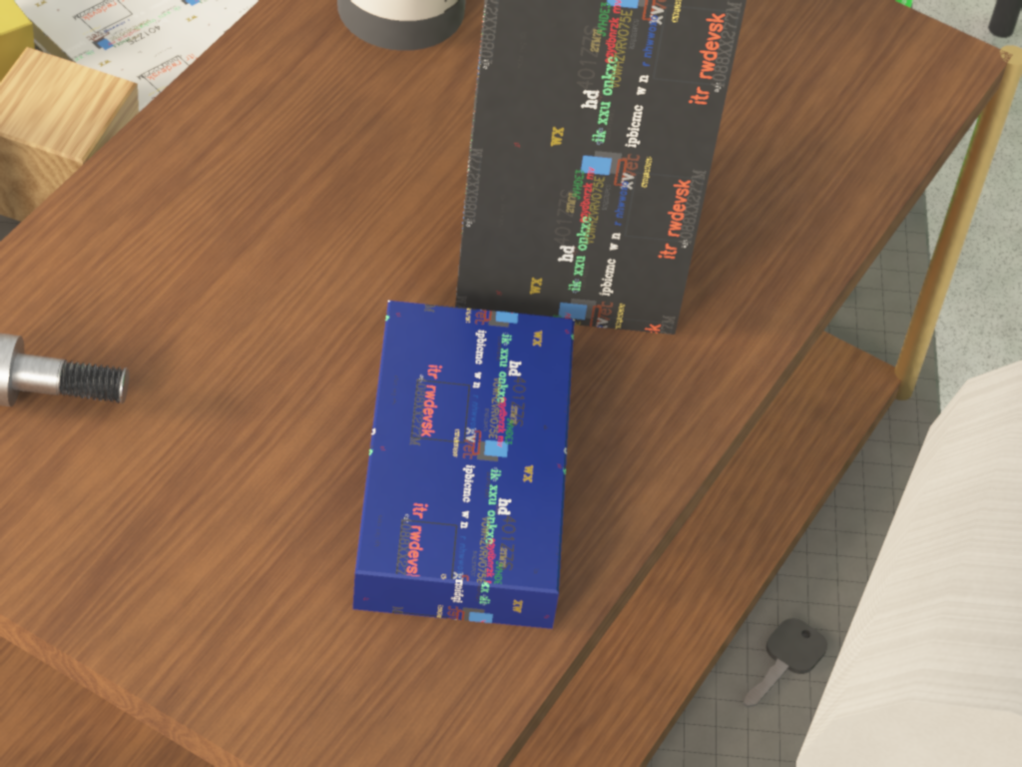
### Find the distance between the block at pixel x=54, y=125 and the camera.
41.9 inches

### Find the distance between the bolt at pixel x=55, y=376 and the camera.
30.2 inches

### Find the distance between point x=763, y=425 and the camera.
41.2 inches

### Find the distance between the box at pixel x=467, y=466 and the camera.
29.6 inches

